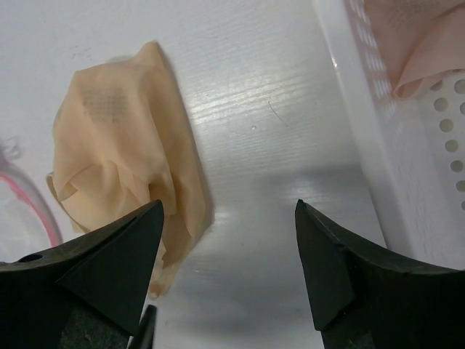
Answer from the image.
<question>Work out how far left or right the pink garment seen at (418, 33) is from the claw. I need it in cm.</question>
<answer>9.7 right</answer>
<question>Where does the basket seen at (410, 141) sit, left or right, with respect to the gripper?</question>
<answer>right</answer>
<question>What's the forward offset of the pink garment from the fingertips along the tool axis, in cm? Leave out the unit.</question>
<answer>6.6</answer>
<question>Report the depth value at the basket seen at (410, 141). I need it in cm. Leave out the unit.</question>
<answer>15.7</answer>
